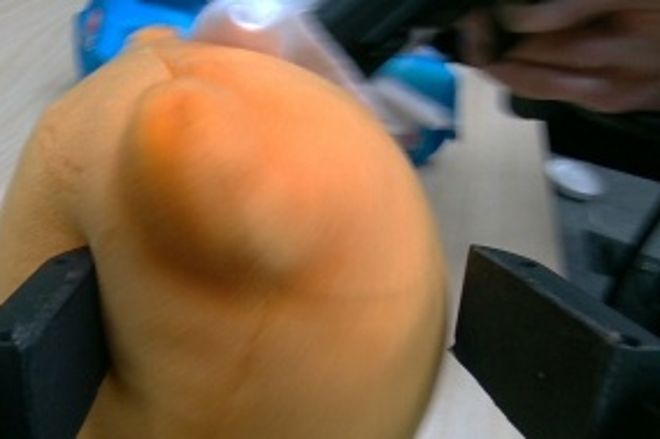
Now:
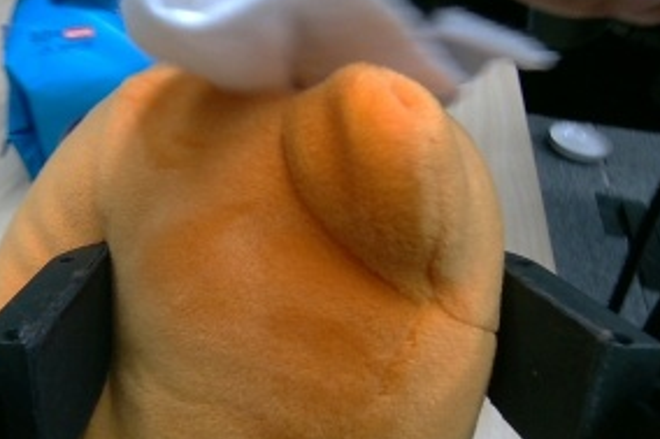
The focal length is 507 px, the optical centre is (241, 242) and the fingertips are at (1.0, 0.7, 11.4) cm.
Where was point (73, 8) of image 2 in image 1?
[157, 7]
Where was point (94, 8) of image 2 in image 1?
[176, 9]
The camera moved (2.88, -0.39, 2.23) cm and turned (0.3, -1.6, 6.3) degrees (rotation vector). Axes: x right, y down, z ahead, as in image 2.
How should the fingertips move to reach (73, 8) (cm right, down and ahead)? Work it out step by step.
Same point in image 1: (157, 7)
Lens distortion: small
Corrected for the turn = (157, 7) rotated by (-0.3, 1.6, -6.3) degrees = (147, 21)
Disparity in x = 147 - 73 = 74 px
Pixels from centre = 147 - 241 = -94 px
Depth = (focal length * move right - pixels from centre * move ahead) / disparity = (507 * 2.88 - (-94) * 2.23) / 74 = (1460.16 - (-209.62)) / 74 = 1669.78 / 74 = 22.6 cm
Right of the camera = (x - centre x) * depth / focal length = (73 - 241) * 22.6 / 507 = -7.5 cm
Down from the camera = (y - centre y) * depth / focal length = (8 - 242) * 22.6 / 507 = -10.4 cm
From the fingertips = (right, down, depth) - fingertips = (-7.5, -10.4, 22.6) - (1.0, 0.7, 11.4) = (-8.5, -11.1, 11.2) cm
Between the fingers? no
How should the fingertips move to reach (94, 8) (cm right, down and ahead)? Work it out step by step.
Same point in image 1: (176, 9)
Lens distortion: small
Corrected for the turn = (176, 9) rotated by (-0.3, 1.6, -6.3) degrees = (166, 21)
Disparity in x = 166 - 94 = 72 px
Pixels from centre = 166 - 241 = -75 px
Depth = (focal length * move right - pixels from centre * move ahead) / disparity = (507 * 2.88 - (-75) * 2.23) / 72 = (1460.16 - (-167.25)) / 72 = 1627.41 / 72 = 22.6 cm
Right of the camera = (x - centre x) * depth / focal length = (94 - 241) * 22.6 / 507 = -6.6 cm
Down from the camera = (y - centre y) * depth / focal length = (8 - 242) * 22.6 / 507 = -10.4 cm
From the fingertips = (right, down, depth) - fingertips = (-6.6, -10.4, 22.6) - (1.0, 0.7, 11.4) = (-7.6, -11.1, 11.2) cm
Between the fingers? no
